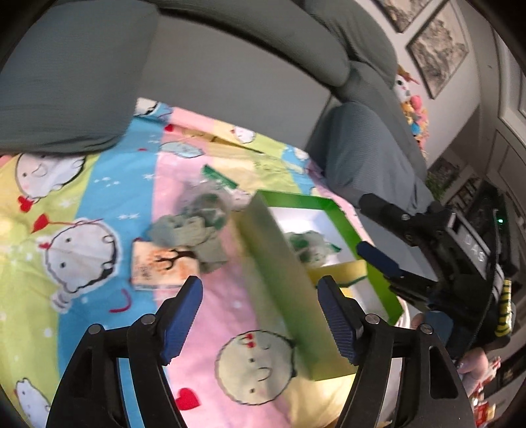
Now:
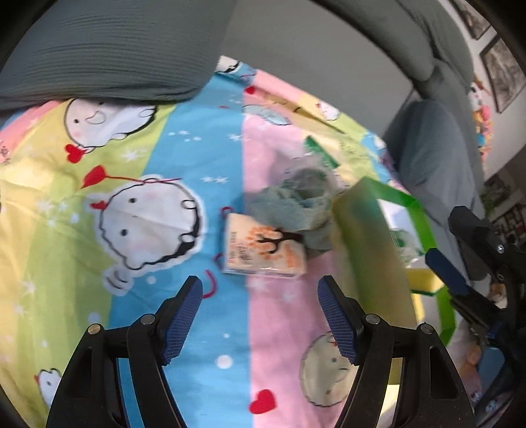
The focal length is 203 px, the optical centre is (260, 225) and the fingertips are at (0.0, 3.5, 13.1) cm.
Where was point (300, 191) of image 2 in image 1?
[192, 214]
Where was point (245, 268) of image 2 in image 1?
[146, 284]
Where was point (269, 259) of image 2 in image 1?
[165, 274]
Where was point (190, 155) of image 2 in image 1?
[110, 198]
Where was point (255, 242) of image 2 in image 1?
[153, 262]
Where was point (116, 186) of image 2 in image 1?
[56, 230]
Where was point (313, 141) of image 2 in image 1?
[210, 168]
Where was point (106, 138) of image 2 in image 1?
[48, 189]
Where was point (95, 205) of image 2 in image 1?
[42, 246]
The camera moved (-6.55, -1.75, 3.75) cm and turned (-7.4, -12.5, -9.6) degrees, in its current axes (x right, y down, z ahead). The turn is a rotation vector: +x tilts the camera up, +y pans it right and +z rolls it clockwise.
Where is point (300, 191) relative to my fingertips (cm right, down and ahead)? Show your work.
Match in image 1: (192, 214)
Lens distortion: small
Corrected for the turn = (192, 214) rotated by (7.4, 12.5, 9.6) degrees = (243, 181)
Shift in x = 243 - 300 = -57 px
Pixels from centre = 243 - 260 = -17 px
Depth = (focal length · move right - pixels from centre · move ahead) / shift = (203 · (-6.55) - (-17) · 3.75) / (-57) = (-1329.65 - (-63.75)) / (-57) = -1265.9 / (-57) = 22.2 cm
Right of the camera ≈ 4.6 cm
Down from the camera ≈ -3.8 cm
From the fingertips = (right, down, depth) - fingertips = (4.6, -3.8, 22.2) - (0.0, 3.5, 13.1) = (4.6, -7.3, 9.1) cm
Would the fingertips close on that exact spot? no
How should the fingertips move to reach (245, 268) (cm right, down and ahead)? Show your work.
Match in image 1: (146, 284)
Lens distortion: too large to triangulate
Depth ≈ 16.1 cm
Right of the camera = (x - centre x) · depth / focal length = (245 - 260) · 16.1 / 203 = -1.2 cm
Down from the camera = (y - centre y) · depth / focal length = (268 - 225) · 16.1 / 203 = 3.4 cm
From the fingertips = (right, down, depth) - fingertips = (-1.2, 3.4, 16.1) - (0.0, 3.5, 13.1) = (-1.2, -0.1, 3.0) cm
Would the fingertips close on that exact spot? no
